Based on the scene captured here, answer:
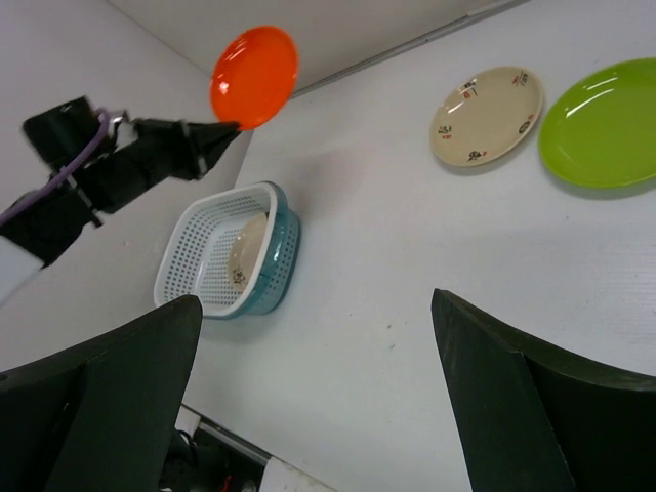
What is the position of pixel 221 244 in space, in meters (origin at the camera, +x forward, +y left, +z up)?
(0.877, 0.234, 0.010)

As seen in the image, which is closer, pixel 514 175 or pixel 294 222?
pixel 514 175

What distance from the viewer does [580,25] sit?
1.614 ft

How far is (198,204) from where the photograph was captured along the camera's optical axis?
0.850m

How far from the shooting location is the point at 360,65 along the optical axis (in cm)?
78.9

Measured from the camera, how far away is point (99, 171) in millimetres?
428

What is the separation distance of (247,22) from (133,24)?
27.6cm

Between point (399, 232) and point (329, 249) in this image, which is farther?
point (329, 249)

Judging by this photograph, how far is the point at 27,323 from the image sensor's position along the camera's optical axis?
0.701 meters

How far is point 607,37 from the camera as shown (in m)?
0.462

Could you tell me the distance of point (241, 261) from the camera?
0.768 m

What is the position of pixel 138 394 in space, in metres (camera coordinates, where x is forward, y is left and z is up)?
(0.101, 0.048, -0.037)

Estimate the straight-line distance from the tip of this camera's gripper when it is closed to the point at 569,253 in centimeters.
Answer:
35.4

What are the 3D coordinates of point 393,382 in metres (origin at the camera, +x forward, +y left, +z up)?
(0.482, -0.075, -0.160)

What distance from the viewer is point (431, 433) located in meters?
0.428

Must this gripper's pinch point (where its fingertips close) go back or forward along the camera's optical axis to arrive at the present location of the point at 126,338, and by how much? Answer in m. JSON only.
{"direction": "back", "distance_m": 0.050}

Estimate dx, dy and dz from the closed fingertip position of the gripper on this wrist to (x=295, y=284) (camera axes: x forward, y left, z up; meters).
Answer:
(0.519, 0.051, -0.039)

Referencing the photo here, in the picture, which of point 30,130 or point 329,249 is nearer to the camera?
point 30,130

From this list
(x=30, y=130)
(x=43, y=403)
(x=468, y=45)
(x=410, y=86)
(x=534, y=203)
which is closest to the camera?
(x=43, y=403)

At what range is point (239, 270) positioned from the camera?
0.763 meters

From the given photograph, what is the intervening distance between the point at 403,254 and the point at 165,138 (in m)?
0.332

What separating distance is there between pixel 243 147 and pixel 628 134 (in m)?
0.842

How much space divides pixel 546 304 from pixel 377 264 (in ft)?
0.743

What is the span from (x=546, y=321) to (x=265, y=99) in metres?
0.427

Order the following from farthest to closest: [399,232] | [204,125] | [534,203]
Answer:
1. [399,232]
2. [204,125]
3. [534,203]

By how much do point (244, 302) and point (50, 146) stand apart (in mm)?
314

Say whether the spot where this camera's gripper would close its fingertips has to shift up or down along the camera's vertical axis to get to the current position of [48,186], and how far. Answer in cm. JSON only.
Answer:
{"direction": "up", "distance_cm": 8.2}
